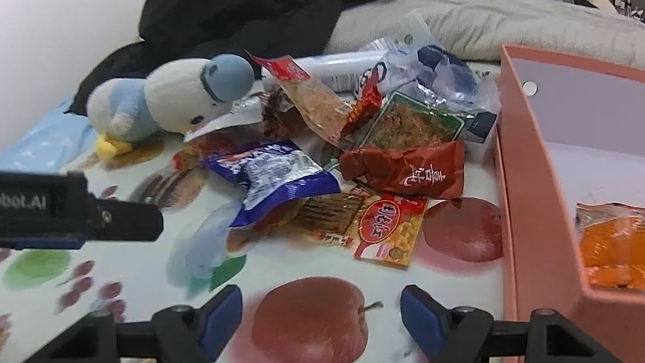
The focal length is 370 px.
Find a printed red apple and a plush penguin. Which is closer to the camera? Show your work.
Printed red apple: pixel (310, 324), depth ≈ 24.8 cm
Plush penguin: pixel (166, 101), depth ≈ 43.7 cm
Compare the depths: 24.8 < 43.7
Closer: printed red apple
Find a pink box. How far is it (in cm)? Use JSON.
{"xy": [547, 215], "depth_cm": 16.0}
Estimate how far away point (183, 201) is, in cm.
38.6
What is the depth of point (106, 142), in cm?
45.3
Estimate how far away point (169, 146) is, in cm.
49.0
